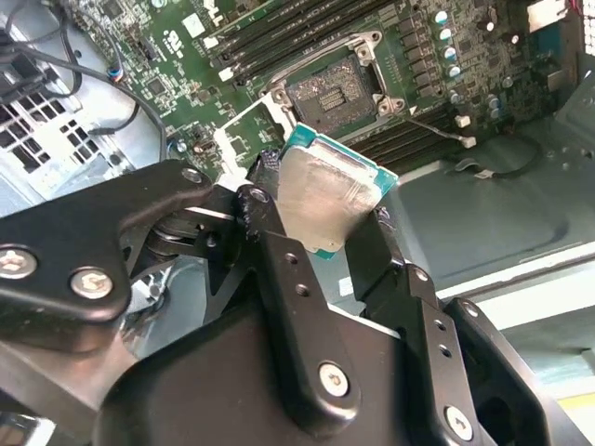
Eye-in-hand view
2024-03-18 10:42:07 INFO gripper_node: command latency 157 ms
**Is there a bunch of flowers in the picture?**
No, there isn't.

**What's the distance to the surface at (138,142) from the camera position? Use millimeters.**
335

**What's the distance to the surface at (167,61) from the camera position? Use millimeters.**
282

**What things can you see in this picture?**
A black gripper, a square processor chip, a green circuit board with a socket and slots, some cables and a metal computer case.

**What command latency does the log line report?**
The log line reports a command latency of 157 ms.

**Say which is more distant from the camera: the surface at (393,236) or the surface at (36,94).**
surface at (36,94)

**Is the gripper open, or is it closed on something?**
Closed on a chip

